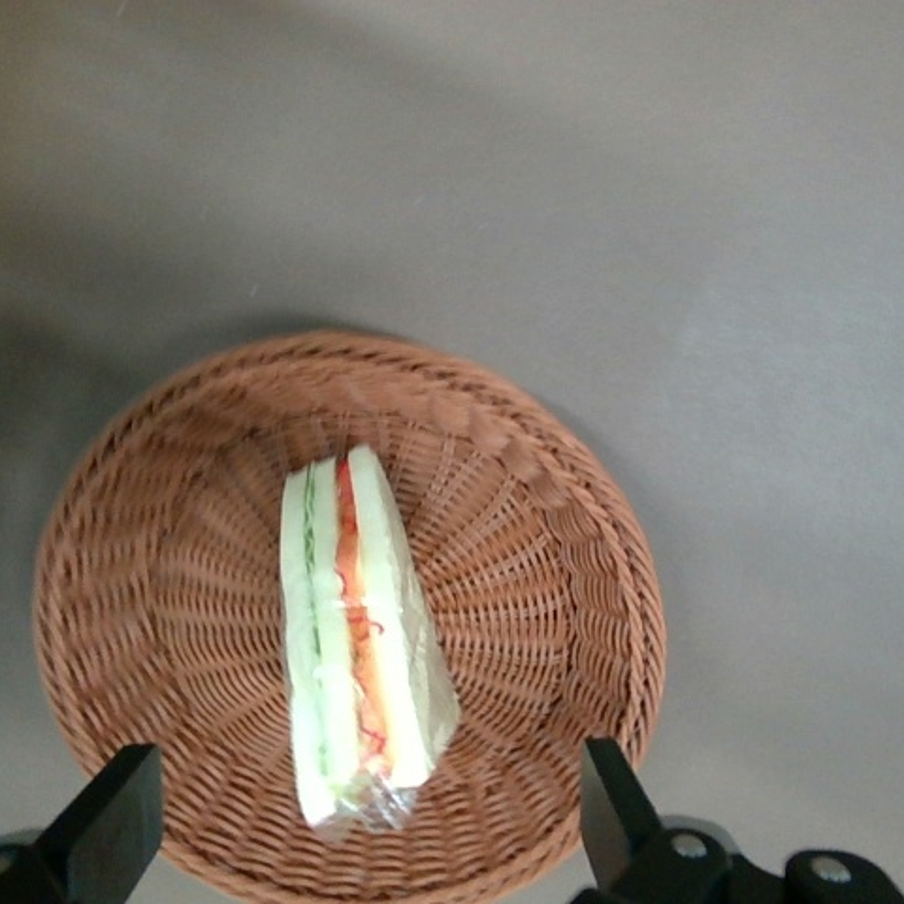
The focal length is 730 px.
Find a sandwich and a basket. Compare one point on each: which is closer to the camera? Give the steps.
Sandwich: at (353, 639), depth ~ 28.5 cm
Basket: at (151, 603), depth ~ 37.6 cm
Depths: 28.5 < 37.6
Answer: sandwich
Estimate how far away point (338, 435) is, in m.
0.35
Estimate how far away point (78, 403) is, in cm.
36.9
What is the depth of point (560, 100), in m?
0.33
